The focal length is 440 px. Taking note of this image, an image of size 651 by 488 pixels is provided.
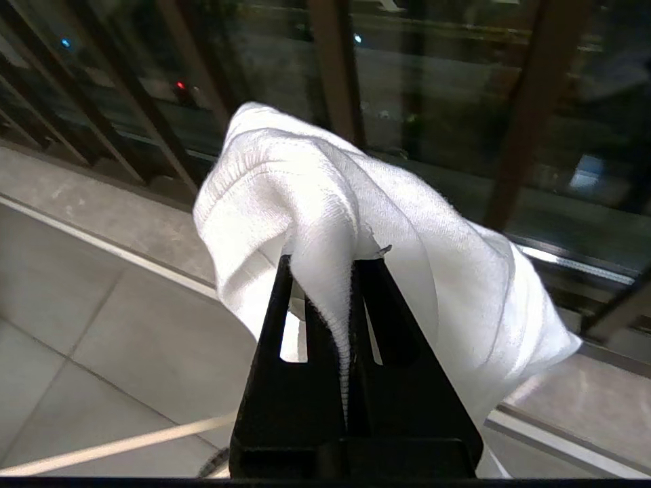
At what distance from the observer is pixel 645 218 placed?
0.333m

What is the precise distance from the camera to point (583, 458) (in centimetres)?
47.8

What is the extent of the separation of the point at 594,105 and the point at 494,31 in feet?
0.241

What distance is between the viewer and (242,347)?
0.875 m

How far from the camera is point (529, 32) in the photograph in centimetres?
24.2

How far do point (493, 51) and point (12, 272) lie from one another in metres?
1.208

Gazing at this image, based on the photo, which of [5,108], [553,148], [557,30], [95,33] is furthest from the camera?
[5,108]

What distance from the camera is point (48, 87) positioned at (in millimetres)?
557

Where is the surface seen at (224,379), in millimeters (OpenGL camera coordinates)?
(-198, -265, -850)

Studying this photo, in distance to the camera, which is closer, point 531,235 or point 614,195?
point 614,195

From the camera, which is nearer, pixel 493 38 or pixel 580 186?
pixel 493 38

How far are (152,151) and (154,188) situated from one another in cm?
8.2

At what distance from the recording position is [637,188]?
310mm

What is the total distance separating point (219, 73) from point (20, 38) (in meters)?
0.263

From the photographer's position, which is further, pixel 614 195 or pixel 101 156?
pixel 101 156

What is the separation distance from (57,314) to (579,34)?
3.588 ft

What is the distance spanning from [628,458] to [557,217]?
28.0 cm

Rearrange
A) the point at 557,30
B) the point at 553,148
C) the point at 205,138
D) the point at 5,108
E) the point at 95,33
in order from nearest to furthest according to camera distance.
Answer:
the point at 557,30
the point at 553,148
the point at 95,33
the point at 205,138
the point at 5,108

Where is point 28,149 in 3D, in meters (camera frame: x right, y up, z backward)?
(-0.569, 0.181, -0.804)

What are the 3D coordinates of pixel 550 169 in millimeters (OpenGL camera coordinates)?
(157, 52, -324)

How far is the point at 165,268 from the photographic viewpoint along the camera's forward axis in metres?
0.715

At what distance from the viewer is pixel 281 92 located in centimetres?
36.6

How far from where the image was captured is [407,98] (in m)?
0.317
